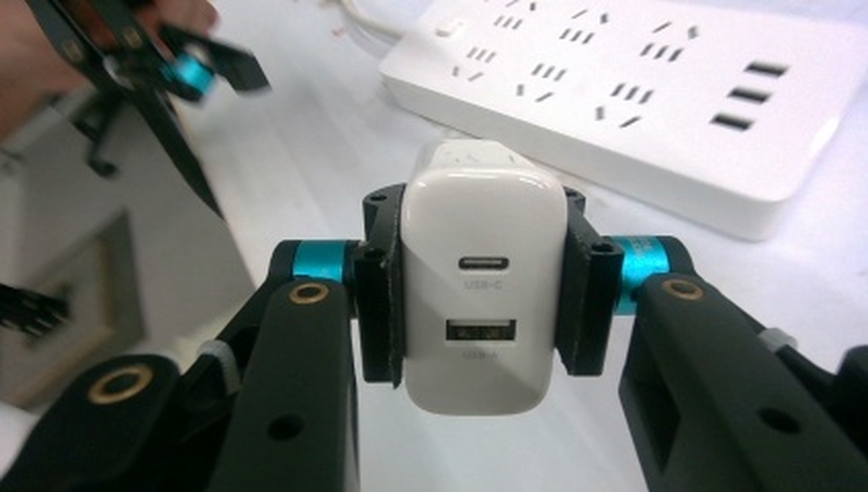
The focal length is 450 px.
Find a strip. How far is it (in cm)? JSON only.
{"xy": [635, 83], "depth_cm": 19.2}
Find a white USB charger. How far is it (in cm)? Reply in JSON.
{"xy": [482, 277], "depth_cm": 9.5}
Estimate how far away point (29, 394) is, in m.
1.44
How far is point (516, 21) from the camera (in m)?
0.24
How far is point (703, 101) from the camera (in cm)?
17.6
